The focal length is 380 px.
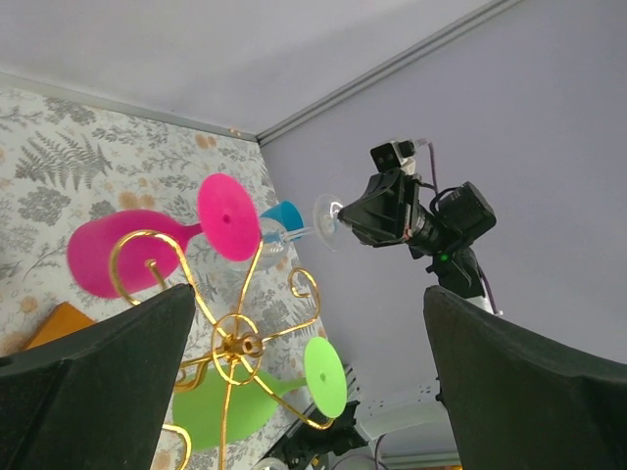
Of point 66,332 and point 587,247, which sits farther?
point 587,247

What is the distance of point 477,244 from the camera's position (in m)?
0.95

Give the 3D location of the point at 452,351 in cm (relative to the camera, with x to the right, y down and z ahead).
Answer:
(4.2, 3.5, 11.8)

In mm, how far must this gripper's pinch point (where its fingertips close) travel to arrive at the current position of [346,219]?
305

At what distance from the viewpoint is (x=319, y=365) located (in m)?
0.36

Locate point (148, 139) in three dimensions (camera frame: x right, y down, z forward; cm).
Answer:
(-33.3, -20.0, 75.2)

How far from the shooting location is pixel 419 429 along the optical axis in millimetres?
1081

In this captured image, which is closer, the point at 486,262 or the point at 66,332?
the point at 66,332

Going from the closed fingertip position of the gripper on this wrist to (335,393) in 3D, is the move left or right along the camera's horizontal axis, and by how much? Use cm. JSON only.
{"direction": "right", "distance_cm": 2.2}

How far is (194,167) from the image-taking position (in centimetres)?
84.3

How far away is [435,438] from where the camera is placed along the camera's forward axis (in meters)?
1.06

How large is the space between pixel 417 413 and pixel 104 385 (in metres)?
0.71

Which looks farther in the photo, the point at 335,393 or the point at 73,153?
the point at 73,153

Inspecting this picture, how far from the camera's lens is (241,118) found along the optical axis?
3.337 ft

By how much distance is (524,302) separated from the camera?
0.92 metres

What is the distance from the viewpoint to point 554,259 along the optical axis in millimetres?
885

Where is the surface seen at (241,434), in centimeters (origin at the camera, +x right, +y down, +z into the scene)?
(-7.7, 20.0, 39.0)

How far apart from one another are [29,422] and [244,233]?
0.27 metres

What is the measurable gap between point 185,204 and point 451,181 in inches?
25.37

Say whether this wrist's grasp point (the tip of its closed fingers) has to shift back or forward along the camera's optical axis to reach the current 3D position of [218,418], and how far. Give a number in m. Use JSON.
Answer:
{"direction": "forward", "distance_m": 0.243}

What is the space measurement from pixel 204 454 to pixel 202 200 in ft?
1.67

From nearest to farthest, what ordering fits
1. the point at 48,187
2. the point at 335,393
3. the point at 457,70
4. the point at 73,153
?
the point at 335,393
the point at 48,187
the point at 73,153
the point at 457,70

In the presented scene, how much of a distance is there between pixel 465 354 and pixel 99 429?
0.09 metres

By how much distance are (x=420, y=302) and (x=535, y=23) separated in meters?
0.71

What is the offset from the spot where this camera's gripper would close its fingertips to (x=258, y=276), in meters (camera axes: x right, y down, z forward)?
(-0.135, 0.069, 0.760)

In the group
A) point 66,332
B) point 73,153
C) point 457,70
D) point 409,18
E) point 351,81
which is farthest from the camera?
point 351,81

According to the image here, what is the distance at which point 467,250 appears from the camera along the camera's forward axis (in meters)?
0.56
